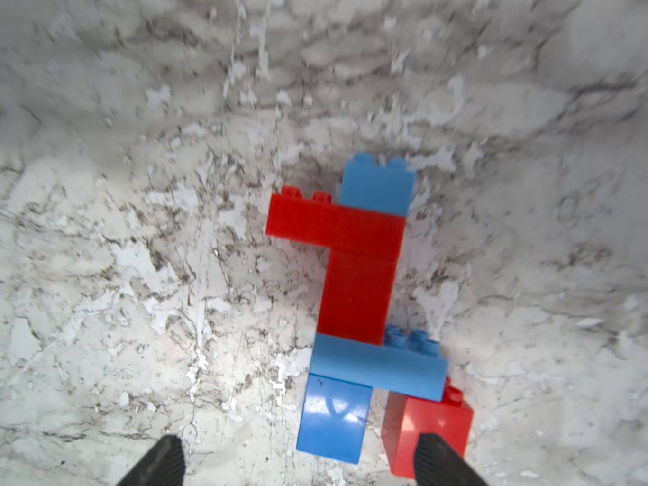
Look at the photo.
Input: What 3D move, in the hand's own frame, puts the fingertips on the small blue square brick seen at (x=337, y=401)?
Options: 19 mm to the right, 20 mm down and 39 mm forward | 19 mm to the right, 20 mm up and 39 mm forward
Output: 19 mm to the right, 20 mm down and 39 mm forward
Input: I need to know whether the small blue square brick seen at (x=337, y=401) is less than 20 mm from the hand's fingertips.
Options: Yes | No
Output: No
